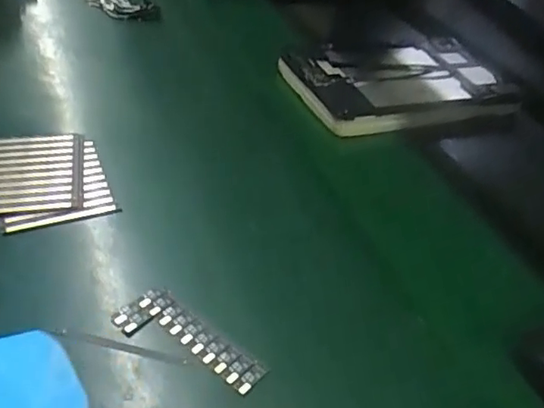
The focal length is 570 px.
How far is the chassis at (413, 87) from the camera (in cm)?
67.2
